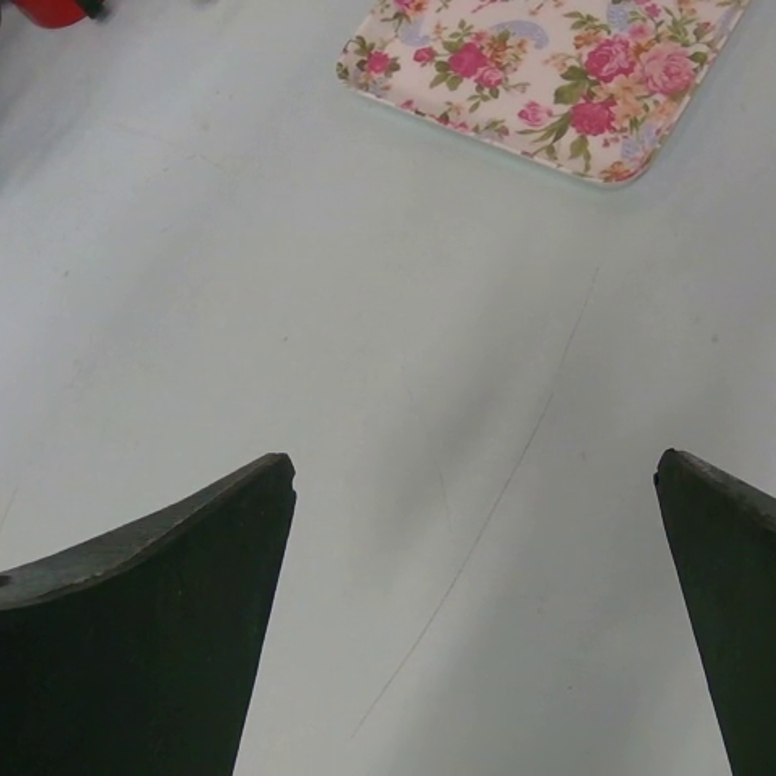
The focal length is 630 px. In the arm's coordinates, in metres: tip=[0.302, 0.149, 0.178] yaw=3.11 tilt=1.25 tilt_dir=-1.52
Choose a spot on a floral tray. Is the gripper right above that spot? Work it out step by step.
Floral tray: at (574, 84)
Where the gripper would land: (556, 541)
Error right in the picture ≈ 0.024 m
Error up in the picture ≈ 0.257 m
Picture right, in the arm's axes = (cos(yaw), sin(yaw)) = (cos(3.11), sin(3.11)) = (-1.000, 0.032)
Picture up, in the arm's axes = (-sin(yaw), cos(yaw)) = (-0.032, -1.000)
Move = error right × picture right + error up × picture up = 0.024 × (-1.000, 0.032) + 0.257 × (-0.032, -1.000) = (-0.032, -0.256) m
Goal = tip + move = (0.302, 0.149) + (-0.032, -0.256) = (0.270, -0.107) m
Length of the move = √((-0.032)² + (-0.256)²) = 0.258 m
Lined up (within 0.02 m)? 0.258 ≥ 0.02, so no
